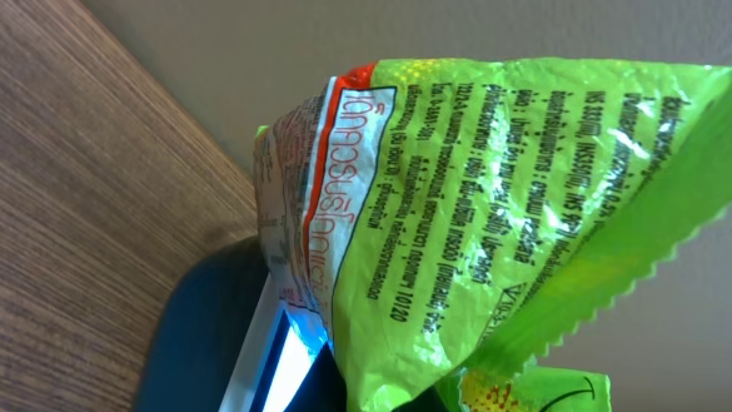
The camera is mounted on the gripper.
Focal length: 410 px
the point at (220, 105)-the point at (725, 281) closer to camera ... the point at (220, 105)
nearer of the point at (487, 288) and the point at (523, 45) ... the point at (487, 288)
the point at (414, 298) distance from viewpoint ... 6.9cm
viewer distance to the point at (264, 391) ... 13.2cm
the point at (523, 45) → the point at (220, 105) length ... 17.4cm
the point at (154, 4) depth (from camera) ... 20.5cm
